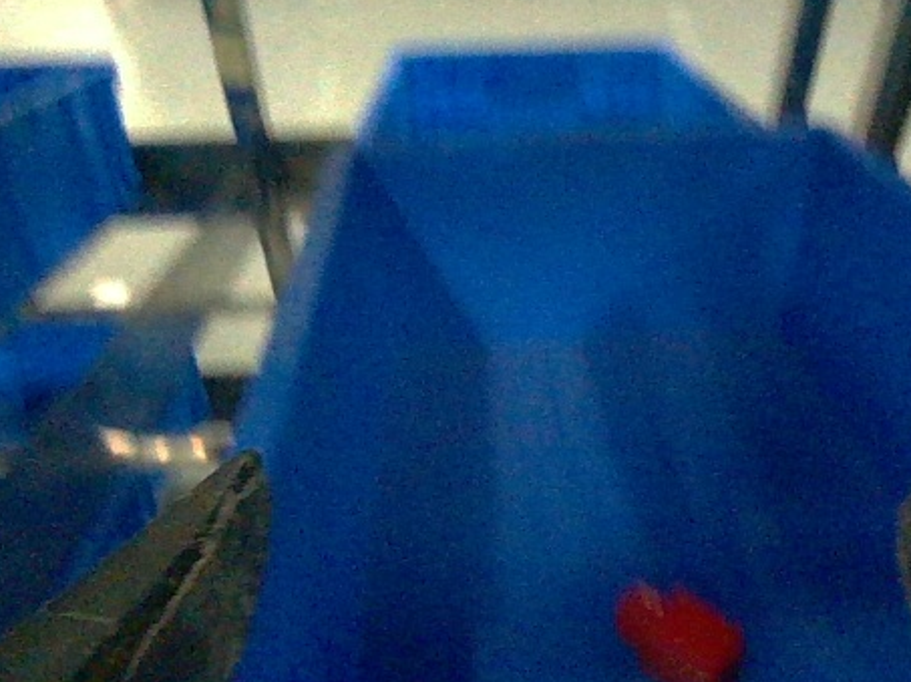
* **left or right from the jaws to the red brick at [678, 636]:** right
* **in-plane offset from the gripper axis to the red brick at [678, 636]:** right 3 in / down 10 in
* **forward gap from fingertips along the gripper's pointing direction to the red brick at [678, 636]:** 7 in
